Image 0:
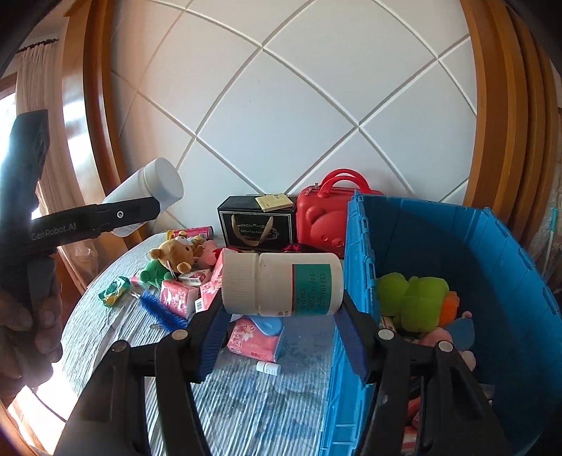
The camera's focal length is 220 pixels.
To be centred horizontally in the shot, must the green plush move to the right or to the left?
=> Left.
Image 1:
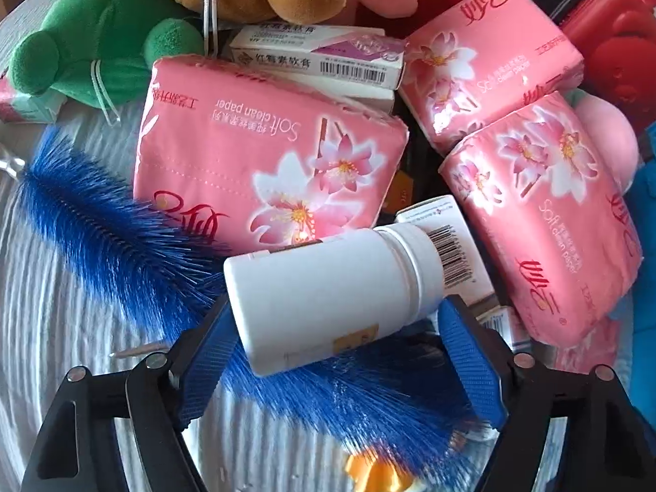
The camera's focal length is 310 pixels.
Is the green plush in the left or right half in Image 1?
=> Left.
